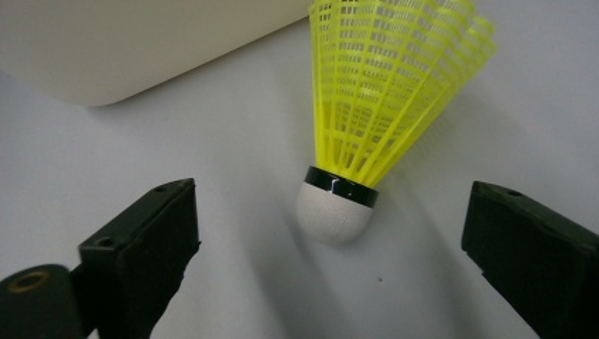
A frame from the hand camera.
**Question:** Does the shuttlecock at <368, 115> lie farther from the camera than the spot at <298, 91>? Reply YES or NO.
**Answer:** NO

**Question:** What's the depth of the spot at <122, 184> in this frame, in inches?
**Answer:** About 5.6 inches

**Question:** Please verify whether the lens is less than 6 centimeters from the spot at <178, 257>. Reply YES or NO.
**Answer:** NO

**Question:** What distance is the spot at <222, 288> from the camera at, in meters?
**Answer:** About 0.119 meters

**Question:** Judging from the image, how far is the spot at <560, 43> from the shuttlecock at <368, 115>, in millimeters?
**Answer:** About 112 millimeters

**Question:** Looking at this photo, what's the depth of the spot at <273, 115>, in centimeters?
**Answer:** About 14.4 centimeters

